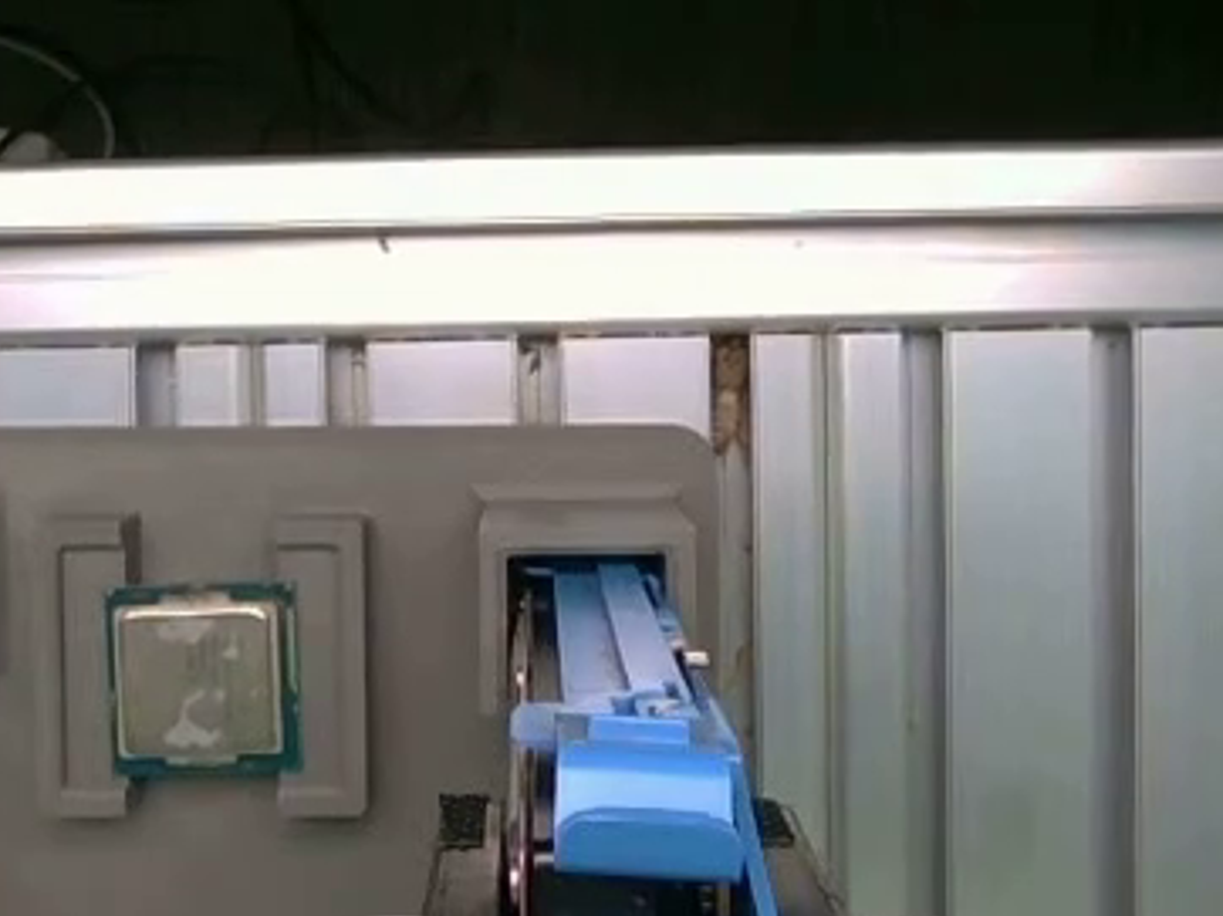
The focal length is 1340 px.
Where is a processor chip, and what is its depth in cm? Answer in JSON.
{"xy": [204, 701], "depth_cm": 25.9}
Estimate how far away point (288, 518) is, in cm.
26.2
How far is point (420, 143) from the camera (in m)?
1.097
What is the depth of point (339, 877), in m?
0.272
